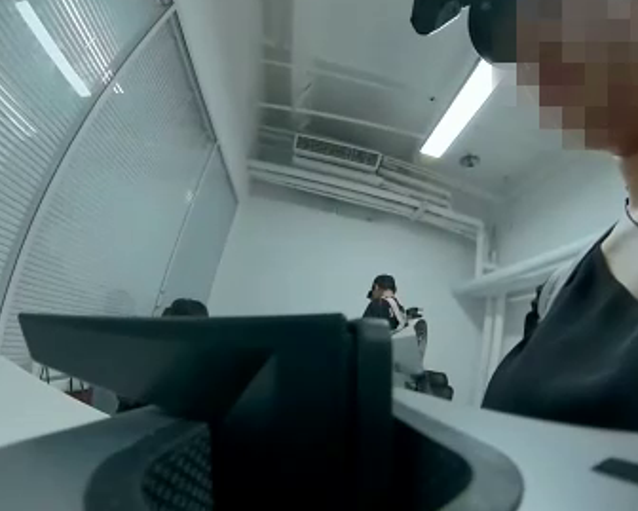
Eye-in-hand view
How far apart are pixel x=536, y=244 and pixel x=532, y=255 in real space, point to point?
[a] 0.04 metres
[b] 0.07 metres
[c] 0.12 metres
[d] 0.21 metres
Answer: [c]
Pixel x=397, y=253 is it farther from camera than pixel x=162, y=302?
[a] No
[b] Yes
Answer: [b]
Of the two, pixel x=483, y=187 and pixel x=532, y=255, which is closest to the camera?
[a] pixel x=483, y=187
[b] pixel x=532, y=255
Answer: [b]
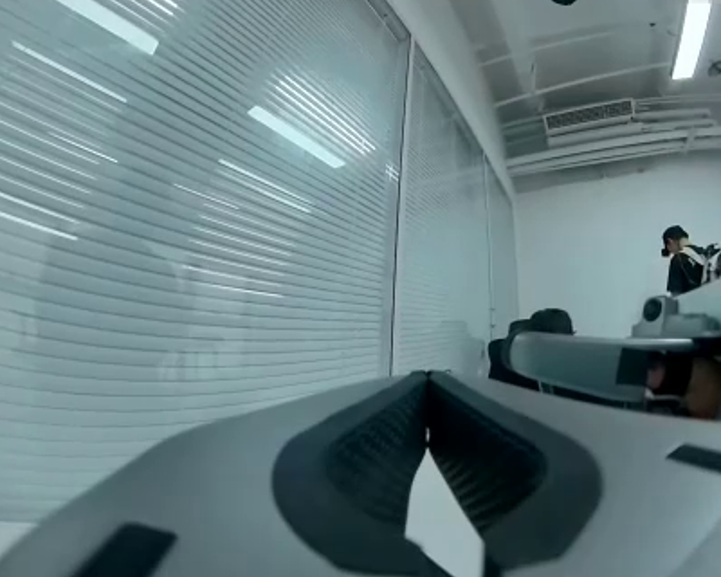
How far apart are pixel x=437, y=208 and pixel x=476, y=238 in real space, point to point?
[a] 0.15 metres
[b] 0.28 metres
[c] 0.53 metres
Answer: [c]
Pixel x=437, y=208 is it farther from camera than pixel x=509, y=125?
[a] No
[b] Yes
Answer: [a]
Of the two, pixel x=388, y=107 and pixel x=476, y=238, which is closest to the camera?
[a] pixel x=388, y=107
[b] pixel x=476, y=238
Answer: [a]
